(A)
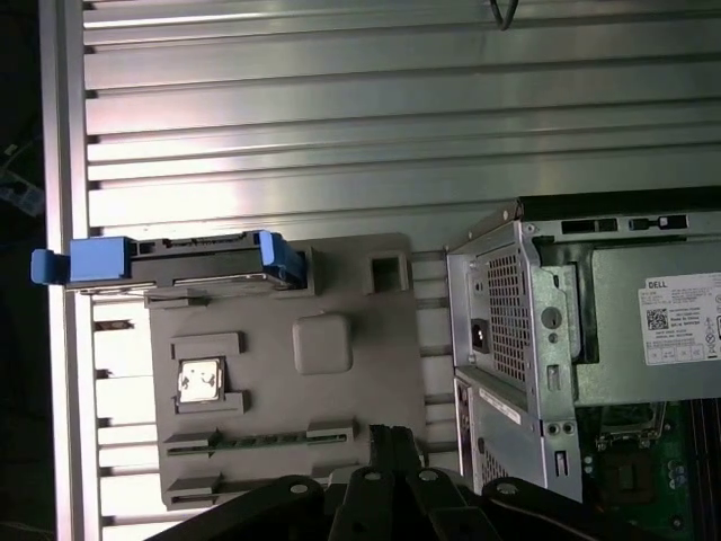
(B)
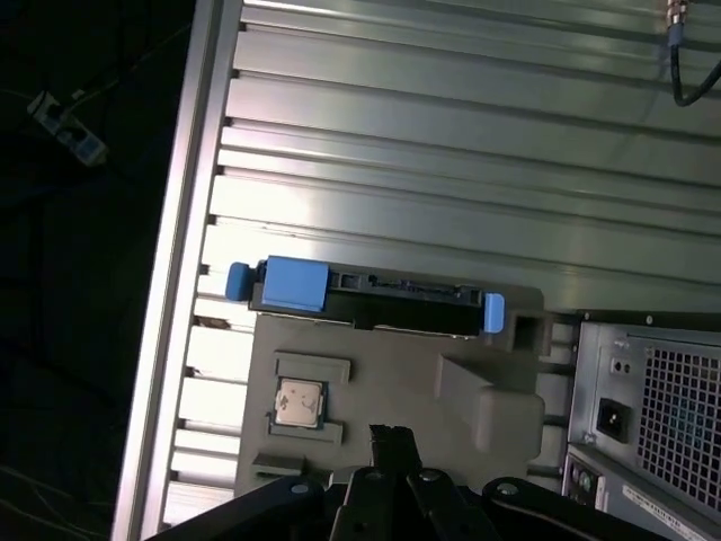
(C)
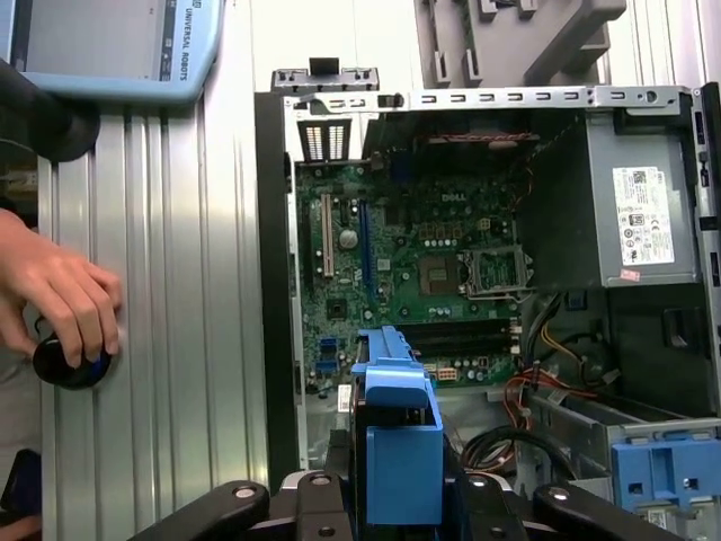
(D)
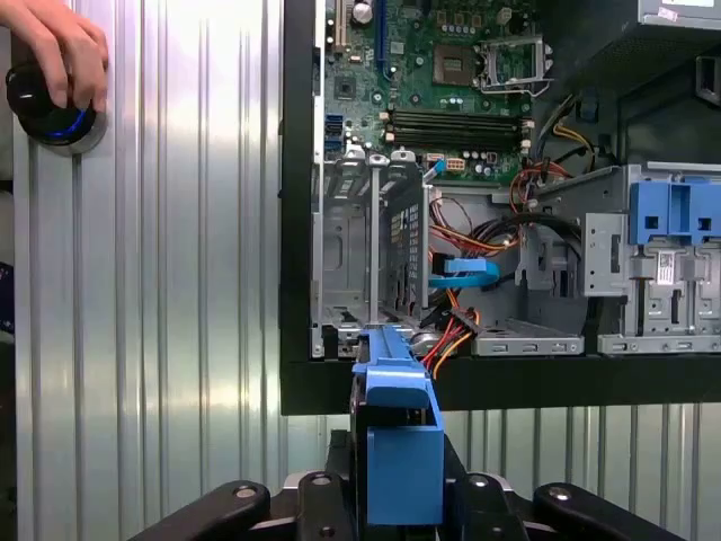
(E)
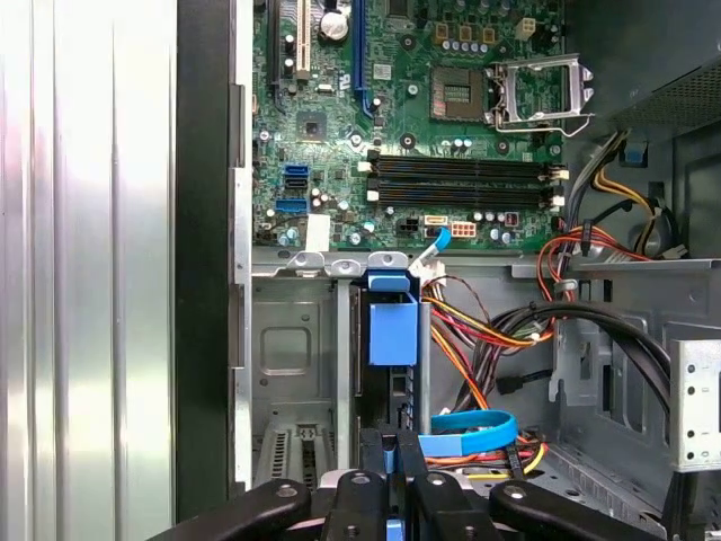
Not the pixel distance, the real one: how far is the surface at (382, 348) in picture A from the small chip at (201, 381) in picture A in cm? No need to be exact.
Approximately 15cm.

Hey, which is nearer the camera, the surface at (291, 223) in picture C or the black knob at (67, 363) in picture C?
The surface at (291, 223) in picture C is the nearer one.

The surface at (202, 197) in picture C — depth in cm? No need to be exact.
Approximately 49cm.

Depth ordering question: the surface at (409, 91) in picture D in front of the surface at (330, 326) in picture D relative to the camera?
nope

